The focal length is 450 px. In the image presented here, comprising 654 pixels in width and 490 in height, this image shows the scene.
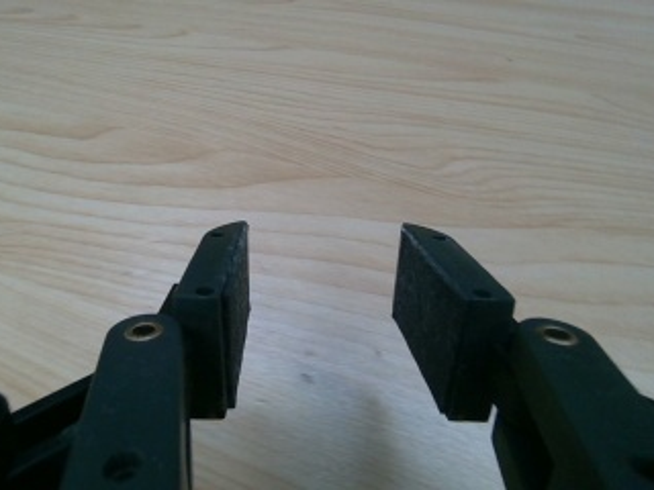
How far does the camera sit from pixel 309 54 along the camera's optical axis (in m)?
0.25

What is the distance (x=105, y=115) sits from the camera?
0.669ft

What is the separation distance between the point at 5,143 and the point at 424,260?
19.9 cm

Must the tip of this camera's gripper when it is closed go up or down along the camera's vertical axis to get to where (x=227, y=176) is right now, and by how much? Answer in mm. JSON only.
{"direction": "up", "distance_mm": 35}

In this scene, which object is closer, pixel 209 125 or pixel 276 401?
pixel 276 401

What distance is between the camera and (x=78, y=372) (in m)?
0.12

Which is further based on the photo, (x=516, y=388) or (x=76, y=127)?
(x=76, y=127)

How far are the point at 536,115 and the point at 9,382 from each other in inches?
9.22

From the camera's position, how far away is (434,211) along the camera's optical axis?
172 mm

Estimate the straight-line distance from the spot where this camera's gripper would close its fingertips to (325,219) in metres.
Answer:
0.06

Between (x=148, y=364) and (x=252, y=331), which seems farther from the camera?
(x=252, y=331)

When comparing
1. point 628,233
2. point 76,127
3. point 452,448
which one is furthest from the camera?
point 76,127

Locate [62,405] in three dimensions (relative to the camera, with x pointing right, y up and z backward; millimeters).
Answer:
(-38, -23, -60)

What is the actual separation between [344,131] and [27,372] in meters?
0.15

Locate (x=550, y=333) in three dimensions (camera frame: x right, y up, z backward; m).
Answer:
(0.034, -0.014, -0.071)

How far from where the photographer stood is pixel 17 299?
0.452ft

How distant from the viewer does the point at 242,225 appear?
0.10m

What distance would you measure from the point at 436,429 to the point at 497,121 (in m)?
0.15

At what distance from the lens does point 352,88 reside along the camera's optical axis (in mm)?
225

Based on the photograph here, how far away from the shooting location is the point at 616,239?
16.8cm

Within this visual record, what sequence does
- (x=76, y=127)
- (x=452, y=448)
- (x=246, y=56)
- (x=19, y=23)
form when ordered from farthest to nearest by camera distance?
(x=19, y=23) > (x=246, y=56) > (x=76, y=127) > (x=452, y=448)

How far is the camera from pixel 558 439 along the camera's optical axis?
56 mm

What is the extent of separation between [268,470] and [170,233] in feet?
0.29

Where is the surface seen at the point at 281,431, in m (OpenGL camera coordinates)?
(-0.012, -0.050, -0.117)

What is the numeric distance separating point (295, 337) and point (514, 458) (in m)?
0.08

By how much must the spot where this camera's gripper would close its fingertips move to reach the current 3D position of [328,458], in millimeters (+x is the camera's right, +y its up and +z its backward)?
(1, -48, -1)

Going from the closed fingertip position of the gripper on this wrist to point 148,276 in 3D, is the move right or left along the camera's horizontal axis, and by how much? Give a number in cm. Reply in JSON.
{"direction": "left", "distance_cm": 5.9}
